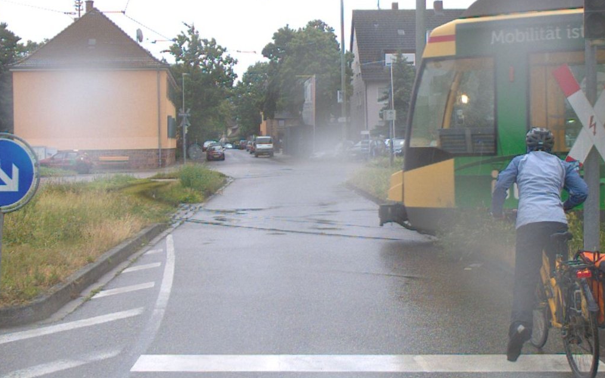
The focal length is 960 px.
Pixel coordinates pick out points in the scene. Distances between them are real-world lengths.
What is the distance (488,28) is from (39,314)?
22.4 feet

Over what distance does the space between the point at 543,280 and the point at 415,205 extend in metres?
6.63

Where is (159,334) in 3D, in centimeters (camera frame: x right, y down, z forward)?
(-112, 108, 760)

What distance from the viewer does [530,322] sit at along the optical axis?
6.35 m

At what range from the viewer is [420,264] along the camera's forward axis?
451 inches

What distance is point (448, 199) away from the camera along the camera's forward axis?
12.8 m

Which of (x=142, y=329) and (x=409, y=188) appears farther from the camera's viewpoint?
(x=409, y=188)

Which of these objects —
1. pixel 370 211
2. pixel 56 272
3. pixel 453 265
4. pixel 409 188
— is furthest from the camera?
pixel 370 211

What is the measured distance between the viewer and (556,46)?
1199cm

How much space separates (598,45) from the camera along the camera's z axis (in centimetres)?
1169

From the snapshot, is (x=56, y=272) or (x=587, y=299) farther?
(x=56, y=272)

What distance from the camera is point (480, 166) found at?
12.5 meters

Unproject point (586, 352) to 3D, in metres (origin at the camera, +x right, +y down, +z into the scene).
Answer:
(1.99, 1.09, 6.75)

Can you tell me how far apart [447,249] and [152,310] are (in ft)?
15.4

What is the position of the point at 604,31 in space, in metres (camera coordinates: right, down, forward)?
(3.73, -1.85, 11.75)

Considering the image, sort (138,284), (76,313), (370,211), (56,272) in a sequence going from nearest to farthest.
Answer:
(76,313)
(56,272)
(138,284)
(370,211)

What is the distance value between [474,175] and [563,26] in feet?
7.08

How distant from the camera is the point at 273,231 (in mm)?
16448

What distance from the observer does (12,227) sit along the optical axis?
13.2 meters

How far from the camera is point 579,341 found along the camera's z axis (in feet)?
21.6

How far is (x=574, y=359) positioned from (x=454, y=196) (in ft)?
22.2

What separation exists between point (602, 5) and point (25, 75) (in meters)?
58.8

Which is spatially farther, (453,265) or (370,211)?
(370,211)
